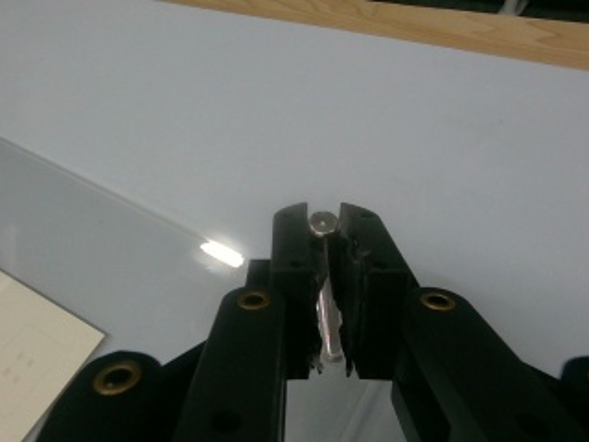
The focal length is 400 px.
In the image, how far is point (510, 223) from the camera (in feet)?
0.505

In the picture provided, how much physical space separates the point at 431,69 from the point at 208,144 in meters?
0.128

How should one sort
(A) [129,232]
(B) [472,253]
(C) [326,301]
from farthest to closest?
(A) [129,232], (B) [472,253], (C) [326,301]

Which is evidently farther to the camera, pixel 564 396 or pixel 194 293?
pixel 194 293

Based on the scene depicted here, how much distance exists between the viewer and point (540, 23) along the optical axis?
0.874ft

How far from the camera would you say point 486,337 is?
2.52 inches

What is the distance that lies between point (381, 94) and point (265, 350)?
182 mm

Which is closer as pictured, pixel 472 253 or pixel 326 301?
pixel 326 301

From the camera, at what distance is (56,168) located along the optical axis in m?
0.215

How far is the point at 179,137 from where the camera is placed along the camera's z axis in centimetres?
21.6

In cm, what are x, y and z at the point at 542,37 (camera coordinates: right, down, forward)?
(15.7, -11.6, 25.7)

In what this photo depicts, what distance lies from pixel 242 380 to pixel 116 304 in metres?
0.120

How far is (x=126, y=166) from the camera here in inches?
8.17

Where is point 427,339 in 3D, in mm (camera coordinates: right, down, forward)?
(21, 19, 64)

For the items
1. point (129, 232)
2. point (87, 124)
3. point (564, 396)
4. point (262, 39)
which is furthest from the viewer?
point (262, 39)

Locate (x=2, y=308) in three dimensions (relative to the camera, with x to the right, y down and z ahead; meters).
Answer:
(-0.122, 0.037, 0.162)

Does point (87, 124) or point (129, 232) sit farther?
point (87, 124)

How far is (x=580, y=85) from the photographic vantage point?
0.640 ft

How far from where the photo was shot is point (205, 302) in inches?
5.97

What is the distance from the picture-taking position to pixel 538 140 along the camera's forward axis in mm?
178

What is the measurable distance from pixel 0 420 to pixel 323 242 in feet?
0.432

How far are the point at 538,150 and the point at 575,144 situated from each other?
0.050 ft
